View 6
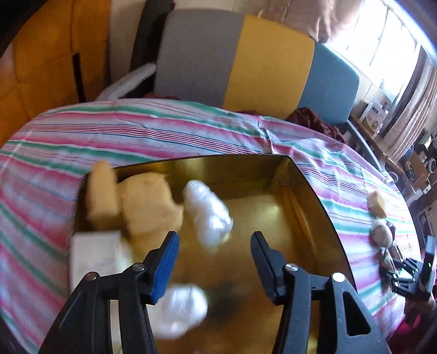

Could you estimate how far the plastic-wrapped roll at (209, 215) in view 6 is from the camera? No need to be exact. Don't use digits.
Sixteen centimetres.
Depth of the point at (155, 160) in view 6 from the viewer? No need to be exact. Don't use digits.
Twenty-four centimetres.
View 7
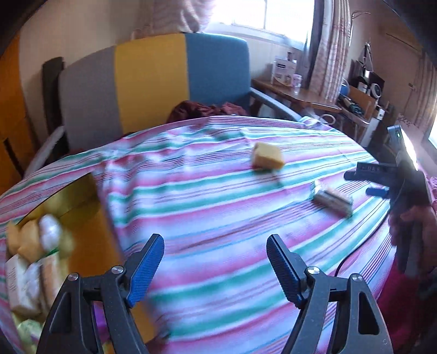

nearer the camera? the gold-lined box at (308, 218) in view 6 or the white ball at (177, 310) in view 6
The white ball.
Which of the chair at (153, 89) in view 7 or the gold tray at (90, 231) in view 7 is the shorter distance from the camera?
The gold tray.
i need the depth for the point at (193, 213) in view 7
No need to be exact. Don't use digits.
Twenty-six centimetres.
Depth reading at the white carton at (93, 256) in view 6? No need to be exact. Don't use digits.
Ten centimetres.
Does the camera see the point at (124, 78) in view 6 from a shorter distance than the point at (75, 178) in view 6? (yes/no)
No.
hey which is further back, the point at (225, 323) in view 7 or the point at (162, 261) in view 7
The point at (162, 261) in view 7.
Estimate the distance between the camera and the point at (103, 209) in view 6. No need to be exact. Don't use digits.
Twelve centimetres.
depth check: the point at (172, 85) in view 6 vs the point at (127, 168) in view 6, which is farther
The point at (172, 85) in view 6.
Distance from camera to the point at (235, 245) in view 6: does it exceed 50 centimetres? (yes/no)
No.
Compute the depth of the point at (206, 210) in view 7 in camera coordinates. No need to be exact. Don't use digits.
Twenty-six centimetres.
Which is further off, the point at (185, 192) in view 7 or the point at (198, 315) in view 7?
The point at (185, 192) in view 7.
